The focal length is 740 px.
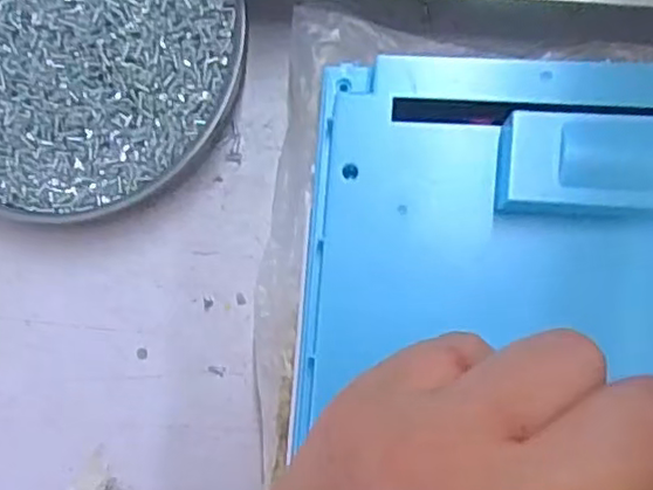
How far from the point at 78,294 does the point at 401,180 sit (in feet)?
0.455

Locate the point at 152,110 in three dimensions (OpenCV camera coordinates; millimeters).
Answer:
(-65, -49, 272)

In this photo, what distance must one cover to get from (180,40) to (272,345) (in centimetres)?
11.9

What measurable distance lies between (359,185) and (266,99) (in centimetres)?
8.3

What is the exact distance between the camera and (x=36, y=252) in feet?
0.921

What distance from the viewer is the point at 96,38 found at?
0.275 metres

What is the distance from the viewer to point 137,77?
0.896 feet

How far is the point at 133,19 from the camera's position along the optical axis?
276 millimetres

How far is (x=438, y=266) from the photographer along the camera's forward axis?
0.695 feet

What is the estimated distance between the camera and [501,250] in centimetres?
21.0

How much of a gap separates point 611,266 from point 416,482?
0.093 meters

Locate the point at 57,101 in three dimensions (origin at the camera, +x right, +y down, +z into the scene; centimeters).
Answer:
(-10.2, -5.3, 27.6)

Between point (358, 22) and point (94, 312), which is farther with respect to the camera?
point (94, 312)

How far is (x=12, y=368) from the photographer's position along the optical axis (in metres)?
0.281

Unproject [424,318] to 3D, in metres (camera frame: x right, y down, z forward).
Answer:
(0.027, 0.021, 0.209)

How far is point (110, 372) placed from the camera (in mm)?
276

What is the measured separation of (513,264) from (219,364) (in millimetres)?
120

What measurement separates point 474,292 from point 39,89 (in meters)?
0.180

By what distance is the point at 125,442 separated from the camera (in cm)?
27.5

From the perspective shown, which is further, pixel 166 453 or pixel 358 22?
pixel 166 453
